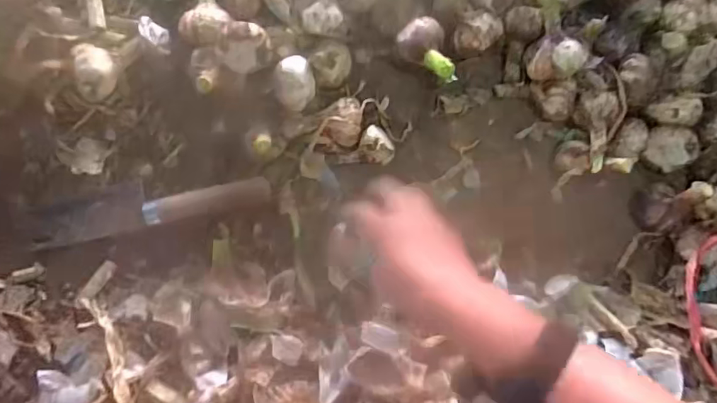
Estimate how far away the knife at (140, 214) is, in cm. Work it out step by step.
Edges: (31, 230), (266, 180)
True span parallel to the image plane ≈ 23.7 cm
Apparent span = sqrt((266 - 31)^2 + (230 - 180)^2) = 240 px
Focal length ≈ 500 px
Depth = focal length * true span / apparent span = 500 * 23.7 / 240 = 49.4 cm
